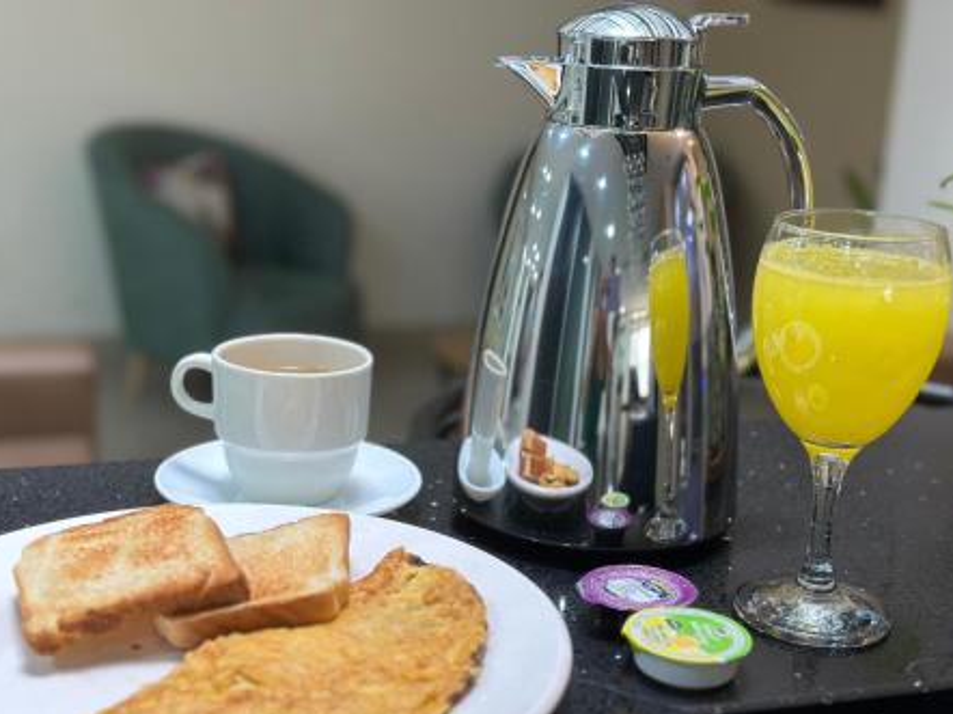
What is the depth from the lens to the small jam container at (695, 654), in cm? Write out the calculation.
Edges: (623, 638), (753, 639)
True span across the view ≈ 6.5 cm
Span in the image = √((753 − 623)² + (639 − 638)²) = 130 px
Focal length ≈ 1320 px
Distance = focal length × true span ÷ span in the image = 1320 × 6.5 ÷ 130 = 66.0 cm
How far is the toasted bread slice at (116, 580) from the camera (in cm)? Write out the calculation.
Edges: (17, 608), (230, 550)
True span across the view ≈ 10.8 cm
Span in the image = √((230 − 17)² + (608 − 550)²) = 221 px
Distance = focal length × true span ÷ span in the image = 1320 × 10.8 ÷ 221 = 64.5 cm
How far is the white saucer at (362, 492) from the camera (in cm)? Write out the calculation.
Edges: (152, 475), (422, 479)
True span across the view ≈ 18.2 cm
Span in the image = √((422 − 152)² + (479 − 475)²) = 270 px
Distance = focal length × true span ÷ span in the image = 1320 × 18.2 ÷ 270 = 89.0 cm
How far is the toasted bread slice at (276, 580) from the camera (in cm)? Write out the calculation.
Edges: (155, 624), (350, 583)
True span across the view ≈ 9.9 cm
Span in the image = √((350 − 155)² + (624 − 583)²) = 199 px
Distance = focal length × true span ÷ span in the image = 1320 × 9.9 ÷ 199 = 65.7 cm
